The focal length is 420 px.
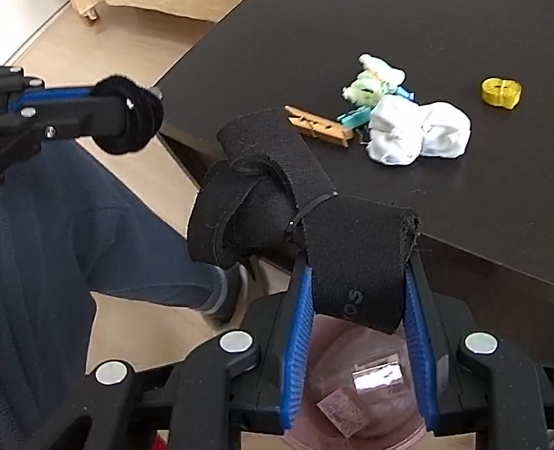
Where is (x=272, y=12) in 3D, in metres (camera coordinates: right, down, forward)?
(-0.012, -0.236, 0.422)

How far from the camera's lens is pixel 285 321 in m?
0.092

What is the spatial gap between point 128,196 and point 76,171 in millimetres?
70

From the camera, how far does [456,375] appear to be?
0.246ft

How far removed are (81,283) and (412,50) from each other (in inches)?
13.96

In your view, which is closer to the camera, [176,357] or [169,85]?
[169,85]

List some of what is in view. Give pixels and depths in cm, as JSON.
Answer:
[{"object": "knotted black strap", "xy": [287, 205], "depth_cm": 12.8}, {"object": "pink bin", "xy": [355, 407], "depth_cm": 51.4}]

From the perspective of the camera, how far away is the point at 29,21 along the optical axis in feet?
5.111

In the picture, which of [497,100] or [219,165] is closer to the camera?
[219,165]

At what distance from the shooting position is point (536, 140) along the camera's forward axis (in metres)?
0.254

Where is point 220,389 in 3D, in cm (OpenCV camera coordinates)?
(-1.1, 3.1, 7.3)

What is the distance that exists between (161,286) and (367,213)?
36.7 centimetres

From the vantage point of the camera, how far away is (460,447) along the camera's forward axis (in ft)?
1.589

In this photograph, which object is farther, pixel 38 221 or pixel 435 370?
pixel 38 221

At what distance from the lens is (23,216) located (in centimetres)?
25.9

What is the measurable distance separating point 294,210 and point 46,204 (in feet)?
0.816

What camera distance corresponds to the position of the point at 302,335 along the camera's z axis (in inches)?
3.87

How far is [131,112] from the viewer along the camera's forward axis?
0.172 m
